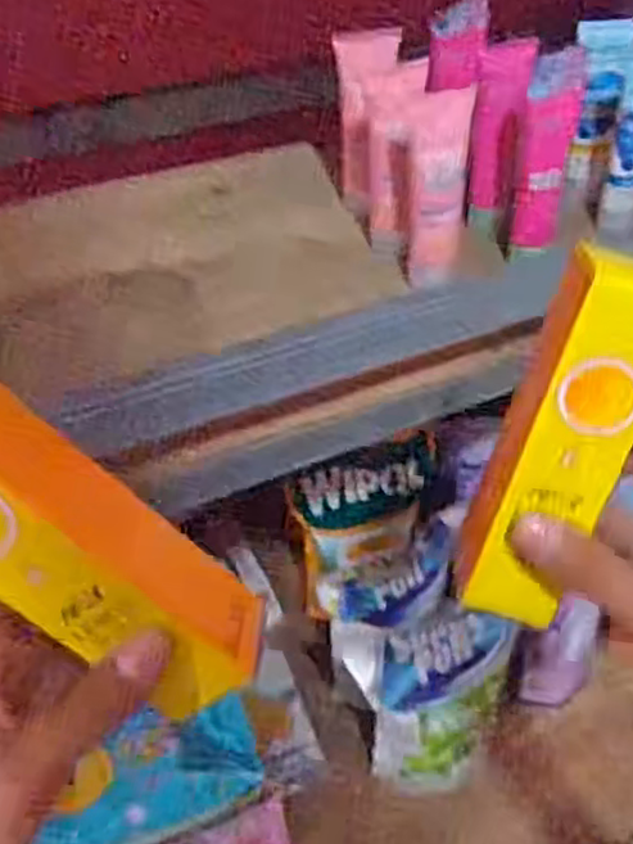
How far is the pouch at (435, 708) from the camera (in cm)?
71.9
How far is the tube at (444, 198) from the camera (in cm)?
55.5
